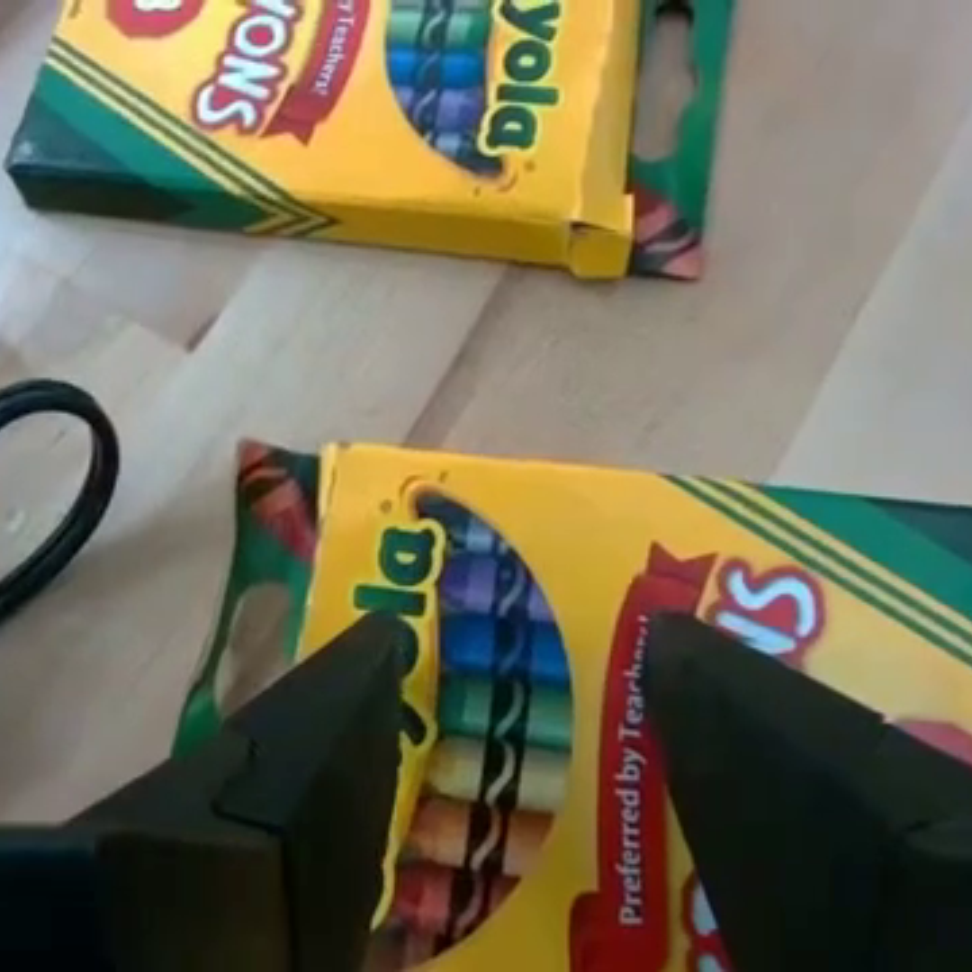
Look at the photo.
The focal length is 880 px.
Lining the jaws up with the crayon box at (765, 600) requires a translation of 1.2 inches right and 0.2 inches up.
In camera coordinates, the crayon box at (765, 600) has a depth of 4.3 inches.
